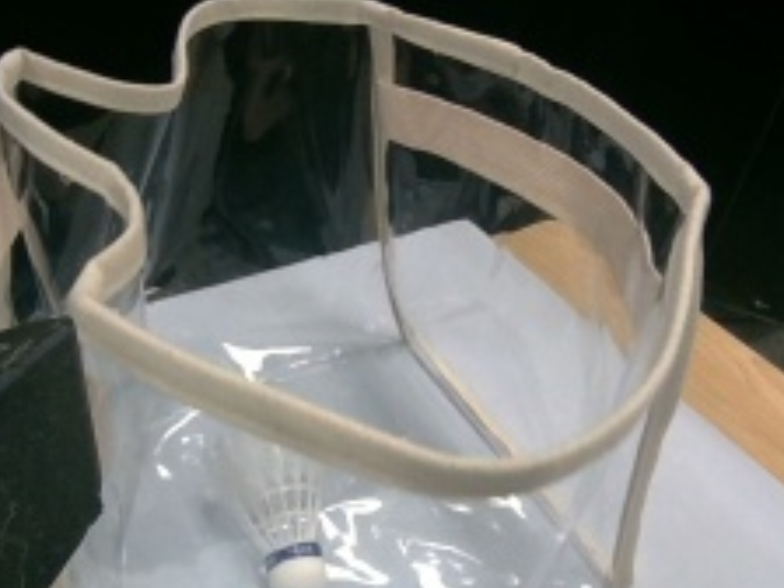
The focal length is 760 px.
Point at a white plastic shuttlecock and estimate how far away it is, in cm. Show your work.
Position in the image: (274, 481)
Endpoints: (244, 520), (318, 518)
Span in the image = √((318 − 244)² + (520 − 518)²) = 74 px
Real span ≈ 3.7 cm
Distance from the camera = focal length × real span ÷ span in the image = 760 × 3.7 ÷ 74 = 38.0 cm
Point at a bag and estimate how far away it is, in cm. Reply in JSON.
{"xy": [358, 232], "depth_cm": 42.2}
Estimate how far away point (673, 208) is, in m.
0.22
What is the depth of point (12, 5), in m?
0.49
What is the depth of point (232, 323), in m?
0.47
